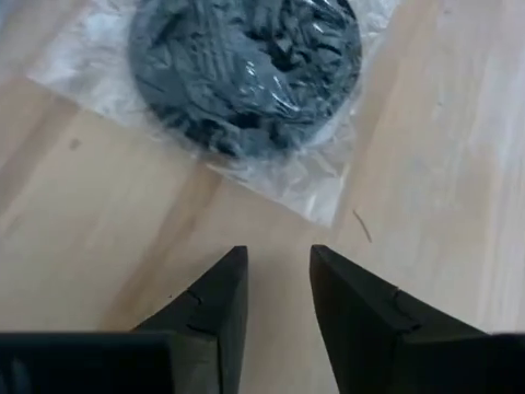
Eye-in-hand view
The end effector points straight at the wrapped puff at (x=247, y=55) after shifting 9 millimetres left and 59 millimetres up.
The forward offset of the wrapped puff at (x=247, y=55) from the gripper's fingertips along the gripper's pointing direction is 38 millimetres.
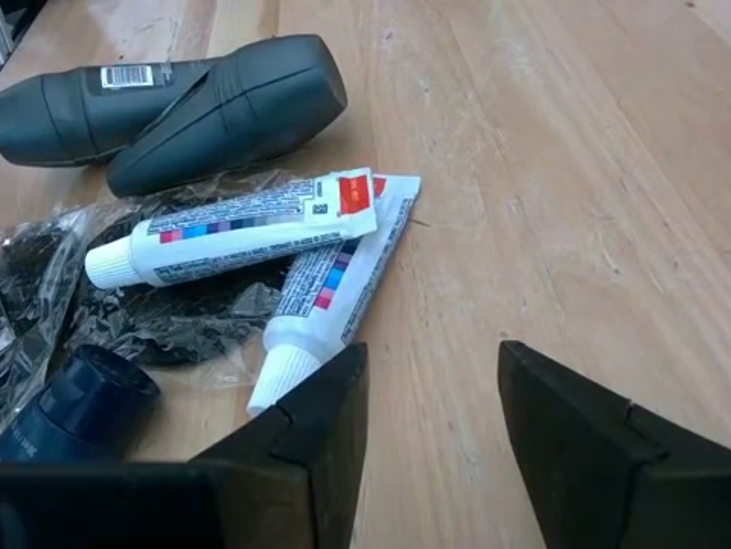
The end effector points straight at the grey bottle at (x=108, y=105) after shifting 140 millimetres left and 50 millimetres up.
The forward offset of the grey bottle at (x=108, y=105) from the gripper's fingertips along the gripper's pointing direction is 148 millimetres.
